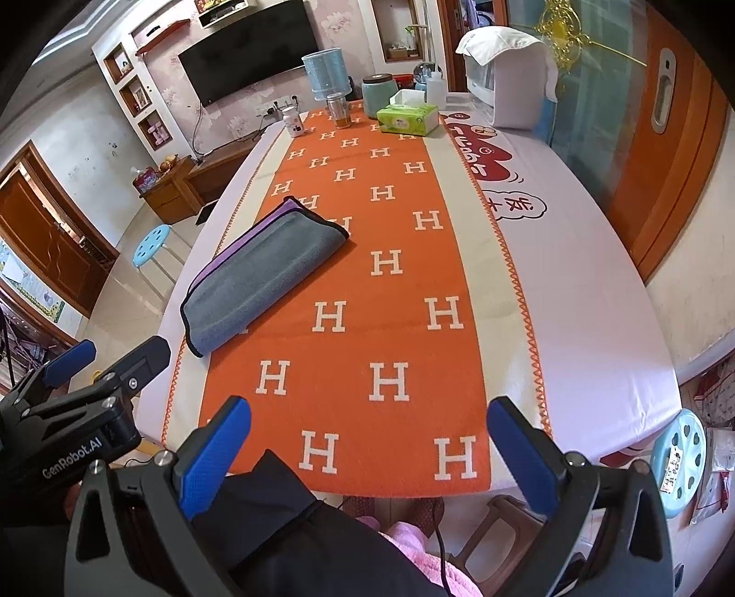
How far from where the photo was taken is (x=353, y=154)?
59.2cm

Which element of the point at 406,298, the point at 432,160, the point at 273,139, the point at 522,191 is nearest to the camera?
the point at 406,298

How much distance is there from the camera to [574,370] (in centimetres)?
26.8

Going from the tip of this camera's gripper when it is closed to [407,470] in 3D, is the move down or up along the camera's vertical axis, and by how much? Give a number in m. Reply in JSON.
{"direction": "down", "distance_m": 0.123}

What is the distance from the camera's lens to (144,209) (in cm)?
268.9

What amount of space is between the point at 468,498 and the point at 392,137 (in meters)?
1.130

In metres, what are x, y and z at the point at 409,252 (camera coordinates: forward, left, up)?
(0.401, -0.060, 0.093)

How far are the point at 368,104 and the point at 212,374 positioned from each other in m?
0.808

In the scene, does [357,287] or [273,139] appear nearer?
[357,287]

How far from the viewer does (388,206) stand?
463 mm

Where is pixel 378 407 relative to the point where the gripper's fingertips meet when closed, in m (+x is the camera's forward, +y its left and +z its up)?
(0.170, -0.010, -0.064)

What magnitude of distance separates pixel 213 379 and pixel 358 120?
32.03 inches

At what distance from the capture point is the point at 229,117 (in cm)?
179.0

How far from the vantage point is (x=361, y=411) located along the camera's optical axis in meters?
0.301

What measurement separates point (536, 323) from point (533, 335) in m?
0.016

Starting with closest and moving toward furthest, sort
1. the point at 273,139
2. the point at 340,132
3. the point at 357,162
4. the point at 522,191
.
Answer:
1. the point at 522,191
2. the point at 357,162
3. the point at 340,132
4. the point at 273,139

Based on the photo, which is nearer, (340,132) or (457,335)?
(457,335)

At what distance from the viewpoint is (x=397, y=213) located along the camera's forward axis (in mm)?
451

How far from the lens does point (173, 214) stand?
2.094m

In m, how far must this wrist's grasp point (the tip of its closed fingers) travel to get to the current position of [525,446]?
0.074

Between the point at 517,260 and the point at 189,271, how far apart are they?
0.606 m

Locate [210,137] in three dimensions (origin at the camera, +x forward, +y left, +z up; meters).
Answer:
(1.931, 1.487, 1.672)

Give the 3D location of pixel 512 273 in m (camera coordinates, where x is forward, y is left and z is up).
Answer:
(0.350, -0.199, 0.059)

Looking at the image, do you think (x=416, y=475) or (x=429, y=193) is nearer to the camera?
(x=416, y=475)

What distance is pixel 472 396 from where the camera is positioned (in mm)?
284

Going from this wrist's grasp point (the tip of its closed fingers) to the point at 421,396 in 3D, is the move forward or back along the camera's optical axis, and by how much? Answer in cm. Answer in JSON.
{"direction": "forward", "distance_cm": 16.7}

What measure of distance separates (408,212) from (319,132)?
0.526 m
